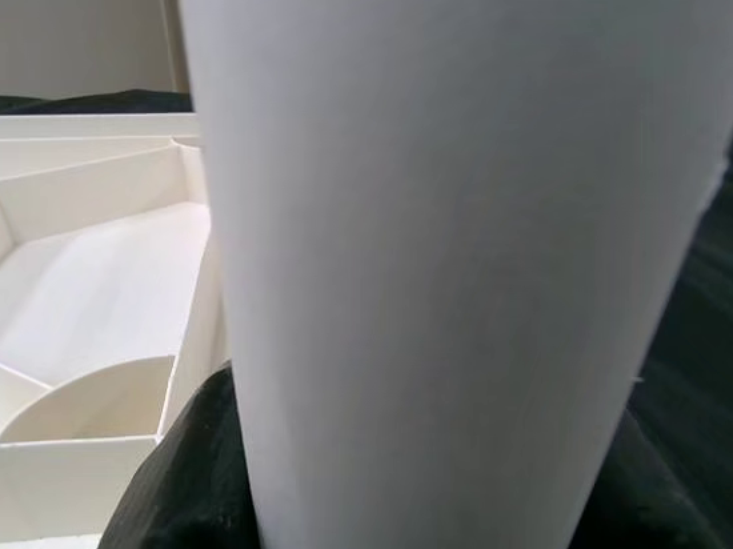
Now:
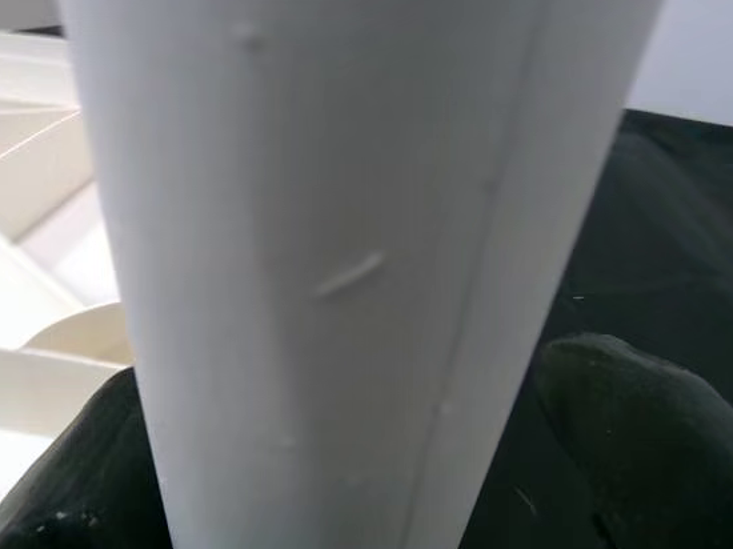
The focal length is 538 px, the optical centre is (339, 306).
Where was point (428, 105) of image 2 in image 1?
[658, 71]
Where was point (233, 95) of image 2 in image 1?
[472, 89]
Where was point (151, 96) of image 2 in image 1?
[364, 107]
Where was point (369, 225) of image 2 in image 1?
[593, 202]
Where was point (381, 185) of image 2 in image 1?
[608, 159]
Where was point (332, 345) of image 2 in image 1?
[547, 333]
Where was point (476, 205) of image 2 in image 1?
[685, 164]
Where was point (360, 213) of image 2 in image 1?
[586, 192]
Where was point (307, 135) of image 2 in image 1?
[543, 120]
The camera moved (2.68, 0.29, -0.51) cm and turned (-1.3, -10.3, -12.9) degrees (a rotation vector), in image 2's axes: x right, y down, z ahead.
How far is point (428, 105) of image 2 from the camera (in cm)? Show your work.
In image 1: (658, 71)
Lens distortion: small
Corrected for the turn = (658, 71) rotated by (1.3, 10.3, 12.9) degrees = (866, 122)
Shift in x = 866 - 428 = 438 px
Pixels from centre = 866 - 339 = 527 px
Depth = (focal length · move right - pixels from centre · move ahead) / shift = (538 · 2.68 - 527 · (-0.51)) / 438 = (1441.84 - (-268.77)) / 438 = 1710.61 / 438 = 3.9 cm
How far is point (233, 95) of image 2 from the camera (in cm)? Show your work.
In image 1: (472, 89)
Lens distortion: small
Corrected for the turn = (472, 89) rotated by (1.3, 10.3, 12.9) degrees = (634, 108)
Shift in x = 634 - 233 = 401 px
Pixels from centre = 634 - 339 = 295 px
Depth = (focal length · move right - pixels from centre · move ahead) / shift = (538 · 2.68 - 295 · (-0.51)) / 401 = (1441.84 - (-150.45)) / 401 = 1592.29 / 401 = 4.0 cm
